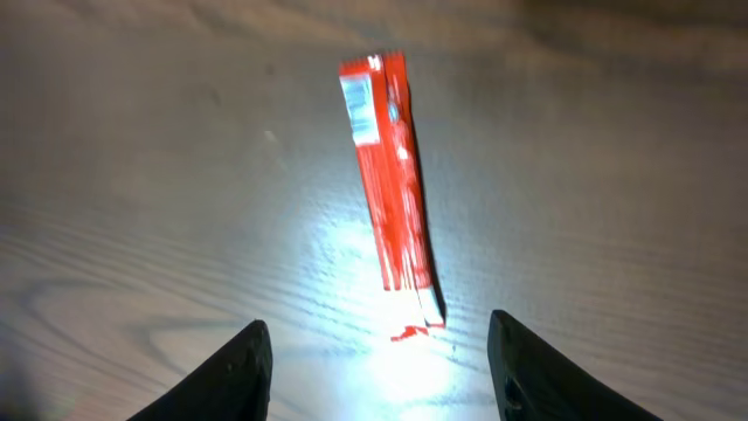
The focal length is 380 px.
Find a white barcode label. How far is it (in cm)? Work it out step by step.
Pixel: (357, 83)
Edge pixels: (354, 76), (365, 143)
Span in the image = √((365 − 354)² + (143 − 76)²) = 68 px
Physical span ≈ 3.5 cm
Distance = focal length × physical span / span in the image = 380 × 3.5 / 68 = 19.6 cm
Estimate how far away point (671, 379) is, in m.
0.20
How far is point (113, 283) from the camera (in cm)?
27.7
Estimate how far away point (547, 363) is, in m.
0.07
